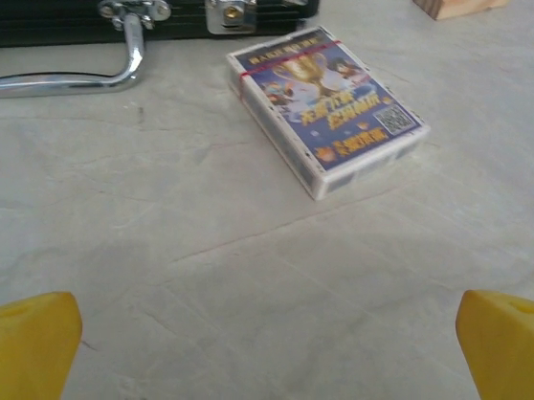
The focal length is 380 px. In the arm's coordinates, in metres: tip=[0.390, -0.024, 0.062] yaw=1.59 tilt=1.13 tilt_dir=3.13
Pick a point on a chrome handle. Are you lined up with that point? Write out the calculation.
Chrome handle: pixel (34, 84)
Where the gripper would land if it went straight down: (260, 356)
Error right in the image ≈ -0.117 m
Error up in the image ≈ 0.125 m
Image right, in the arm's axes = (cos(yaw), sin(yaw)) = (cos(1.59), sin(1.59)) = (-0.019, 1.000)
Image up, in the arm's axes = (-sin(yaw), cos(yaw)) = (-1.000, -0.019)
Move = error right × image right + error up × image up = -0.117 × (-0.019, 1.000) + 0.125 × (-1.000, -0.019) = (-0.123, -0.119) m
Goal = tip + move = (0.390, -0.024) + (-0.123, -0.119) = (0.267, -0.143) m
Distance to move = √((-0.123)² + (-0.119)²) = 0.171 m
Lined up (within 0.02 m)? 0.171 ≥ 0.02, so no
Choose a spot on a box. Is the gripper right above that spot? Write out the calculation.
Box: pixel (337, 124)
Where the gripper would land if it went straight down: (260, 356)
Error right in the image ≈ 0.033 m
Error up in the image ≈ 0.089 m
Image right, in the arm's axes = (cos(yaw), sin(yaw)) = (cos(1.59), sin(1.59)) = (-0.019, 1.000)
Image up, in the arm's axes = (-sin(yaw), cos(yaw)) = (-1.000, -0.019)
Move = error right × image right + error up × image up = 0.033 × (-0.019, 1.000) + 0.089 × (-1.000, -0.019) = (-0.090, 0.031) m
Goal = tip + move = (0.390, -0.024) + (-0.090, 0.031) = (0.300, 0.007) m
Distance to move = √((-0.090)² + 0.031²) = 0.095 m
Lined up (within 0.02 m)? 0.095 ≥ 0.02, so no
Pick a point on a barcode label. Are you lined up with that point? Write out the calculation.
Barcode label: pixel (394, 118)
Where the gripper would land if it went straight down: (260, 356)
Error right in the image ≈ 0.060 m
Error up in the image ≈ 0.094 m
Image right, in the arm's axes = (cos(yaw), sin(yaw)) = (cos(1.59), sin(1.59)) = (-0.019, 1.000)
Image up, in the arm's axes = (-sin(yaw), cos(yaw)) = (-1.000, -0.019)
Move = error right × image right + error up × image up = 0.060 × (-0.019, 1.000) + 0.094 × (-1.000, -0.019) = (-0.095, 0.058) m
Goal = tip + move = (0.390, -0.024) + (-0.095, 0.058) = (0.295, 0.034) m
Distance to move = √((-0.095)² + 0.058²) = 0.111 m
Lined up (within 0.02 m)? 0.111 ≥ 0.02, so no
